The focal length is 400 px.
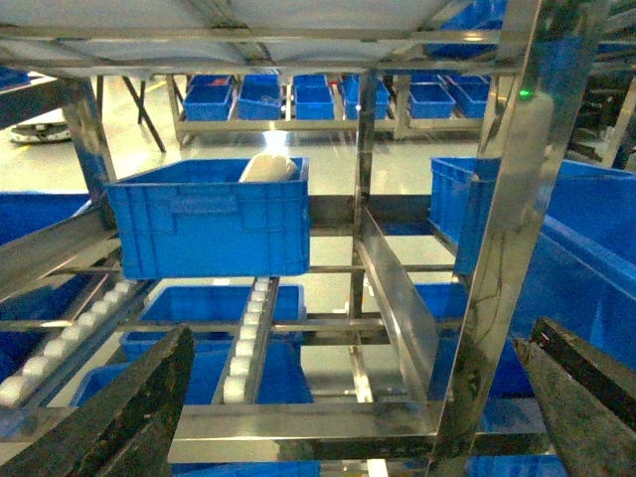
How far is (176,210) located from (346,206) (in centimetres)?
51.4

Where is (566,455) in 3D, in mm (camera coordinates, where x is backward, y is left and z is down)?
(-89, -53, 46)

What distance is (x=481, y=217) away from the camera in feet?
0.879

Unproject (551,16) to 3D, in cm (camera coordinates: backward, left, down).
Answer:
(-20.5, -11.4, -11.9)

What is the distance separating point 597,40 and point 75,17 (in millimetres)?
432

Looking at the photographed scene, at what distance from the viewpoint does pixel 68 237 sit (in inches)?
33.71

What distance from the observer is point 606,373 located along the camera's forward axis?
0.077 m

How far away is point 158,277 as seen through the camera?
2.200 feet

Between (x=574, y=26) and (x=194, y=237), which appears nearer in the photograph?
(x=574, y=26)

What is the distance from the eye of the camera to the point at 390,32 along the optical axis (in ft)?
1.487

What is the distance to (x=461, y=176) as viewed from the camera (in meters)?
0.834

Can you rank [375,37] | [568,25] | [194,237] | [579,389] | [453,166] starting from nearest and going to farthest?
[579,389] → [568,25] → [375,37] → [194,237] → [453,166]

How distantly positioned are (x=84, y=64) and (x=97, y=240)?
0.427 meters

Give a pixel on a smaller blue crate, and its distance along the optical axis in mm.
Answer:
(210, 224), 639 mm

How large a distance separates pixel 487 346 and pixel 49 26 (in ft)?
1.720

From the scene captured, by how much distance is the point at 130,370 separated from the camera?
0.081m

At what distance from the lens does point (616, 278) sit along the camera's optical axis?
1.011 ft

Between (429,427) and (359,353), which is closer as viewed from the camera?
(429,427)
